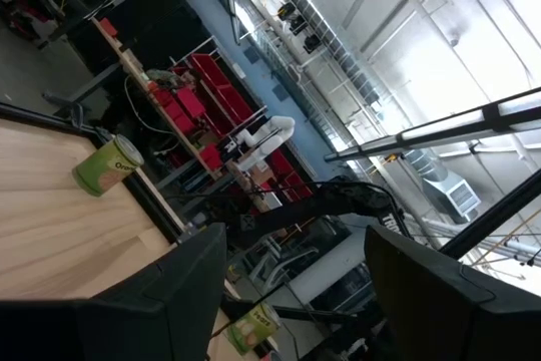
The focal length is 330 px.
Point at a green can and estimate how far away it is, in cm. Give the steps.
Location: (113, 161)
Opposite edges: (96, 152), (118, 181)
Apparent size = √((118 − 96)² + (181 − 152)²) = 36 px
Real size ≈ 6.3 cm
Distance = focal length × real size ÷ apparent size = 330 × 6.3 ÷ 36 = 57.8 cm
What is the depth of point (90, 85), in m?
3.206
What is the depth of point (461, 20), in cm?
253.1
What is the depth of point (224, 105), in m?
3.711
